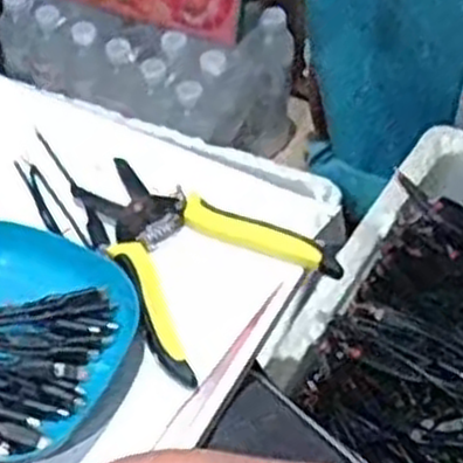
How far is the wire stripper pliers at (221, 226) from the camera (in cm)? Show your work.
Edges: (68, 177), (342, 274)
Physical size across the view ≈ 17.4 cm
Size in the image = √((342 − 68)² + (274 − 177)²) = 291 px
Focal length ≈ 900 px
Depth = focal length × physical size / size in the image = 900 × 17.4 / 291 = 53.8 cm
